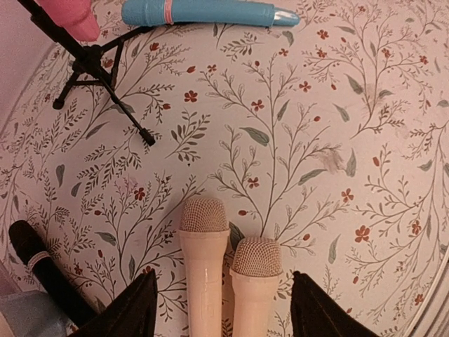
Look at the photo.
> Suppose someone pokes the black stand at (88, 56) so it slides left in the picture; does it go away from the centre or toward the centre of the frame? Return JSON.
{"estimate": "away from the centre"}
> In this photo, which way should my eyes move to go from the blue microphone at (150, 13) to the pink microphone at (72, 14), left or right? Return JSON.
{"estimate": "left"}
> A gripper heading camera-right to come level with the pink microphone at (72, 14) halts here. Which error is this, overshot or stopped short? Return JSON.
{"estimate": "overshot"}
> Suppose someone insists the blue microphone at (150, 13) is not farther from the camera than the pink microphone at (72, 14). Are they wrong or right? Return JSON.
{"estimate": "wrong"}
